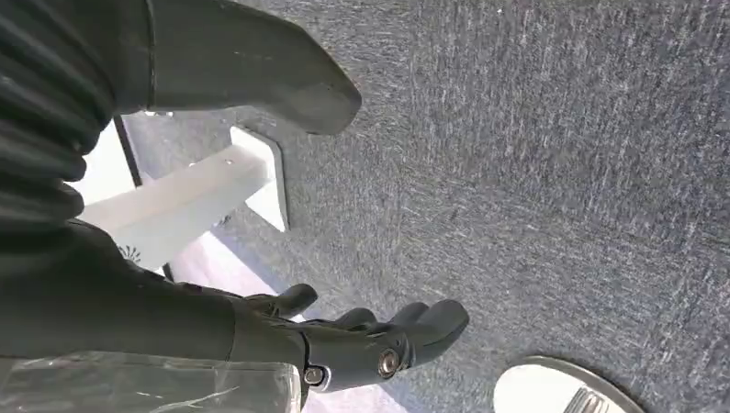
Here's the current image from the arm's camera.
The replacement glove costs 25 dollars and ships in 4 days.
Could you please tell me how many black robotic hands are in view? There is one black robotic hand in view.
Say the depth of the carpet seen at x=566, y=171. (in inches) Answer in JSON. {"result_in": 22.9}
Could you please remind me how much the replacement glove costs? The replacement glove costs 25 dollars.
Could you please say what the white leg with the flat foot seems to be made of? Painted metal
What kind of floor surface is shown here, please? The floor is covered with grey, flecked carpet.
